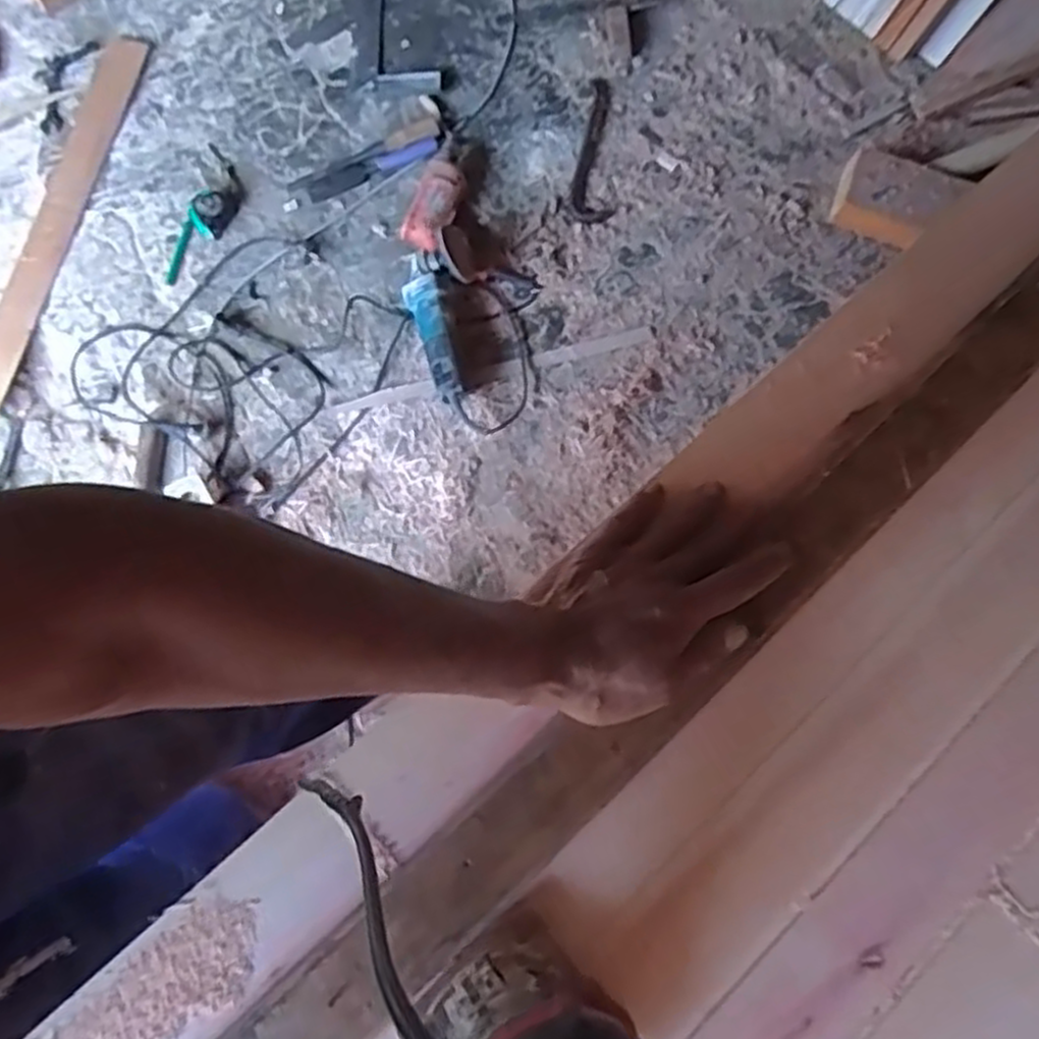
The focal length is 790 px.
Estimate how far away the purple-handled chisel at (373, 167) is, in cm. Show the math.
Edge pixels: (306, 193), (442, 139)
True size ≈ 25.7 cm
Size in the image = sqrt((442 - 306)^2 + (193 - 139)^2) = 146 px
Depth = focal length * true size / size in the image = 790 * 25.7 / 146 = 139.1 cm
